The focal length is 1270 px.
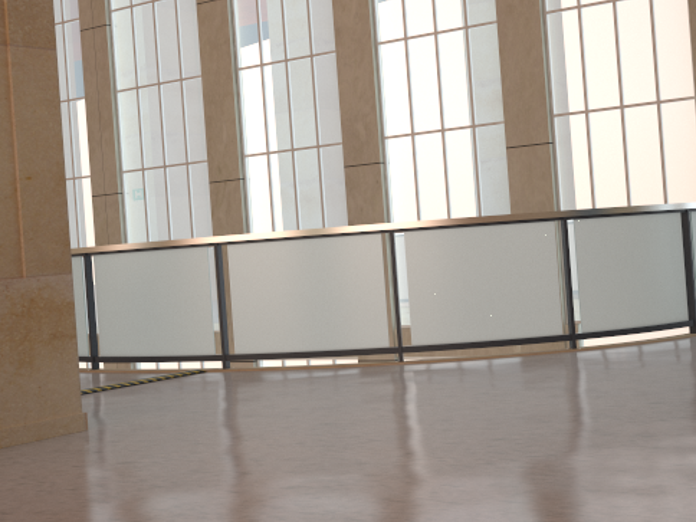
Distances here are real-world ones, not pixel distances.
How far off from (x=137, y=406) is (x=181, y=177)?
12.5m

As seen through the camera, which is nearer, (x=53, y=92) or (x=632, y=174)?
(x=53, y=92)

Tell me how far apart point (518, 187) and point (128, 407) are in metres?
9.50

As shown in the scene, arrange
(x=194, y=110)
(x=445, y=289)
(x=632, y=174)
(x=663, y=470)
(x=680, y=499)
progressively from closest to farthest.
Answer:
(x=680, y=499) → (x=663, y=470) → (x=445, y=289) → (x=632, y=174) → (x=194, y=110)

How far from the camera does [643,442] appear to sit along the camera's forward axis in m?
8.96

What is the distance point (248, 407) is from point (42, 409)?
6.97ft

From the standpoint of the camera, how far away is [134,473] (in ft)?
30.1

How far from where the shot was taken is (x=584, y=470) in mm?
8062

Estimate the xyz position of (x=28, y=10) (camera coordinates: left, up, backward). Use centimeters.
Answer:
(289, 226, -1146)

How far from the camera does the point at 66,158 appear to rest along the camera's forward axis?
27.4m

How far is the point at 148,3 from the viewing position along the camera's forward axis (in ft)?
84.3

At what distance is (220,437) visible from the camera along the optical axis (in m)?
10.7

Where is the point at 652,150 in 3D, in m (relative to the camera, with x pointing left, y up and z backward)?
(-4.70, 1.71, -19.65)

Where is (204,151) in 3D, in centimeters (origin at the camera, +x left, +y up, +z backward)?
(282, 216, -2505)

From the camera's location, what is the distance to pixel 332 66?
75.9 feet

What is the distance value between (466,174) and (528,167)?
126cm

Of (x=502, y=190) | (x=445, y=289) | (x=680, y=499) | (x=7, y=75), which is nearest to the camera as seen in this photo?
(x=680, y=499)

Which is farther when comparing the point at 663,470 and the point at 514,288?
the point at 514,288

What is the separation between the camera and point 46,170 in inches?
455

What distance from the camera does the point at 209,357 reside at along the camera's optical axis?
1685 centimetres

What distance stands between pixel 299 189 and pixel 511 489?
16.4m

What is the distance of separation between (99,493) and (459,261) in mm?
8190
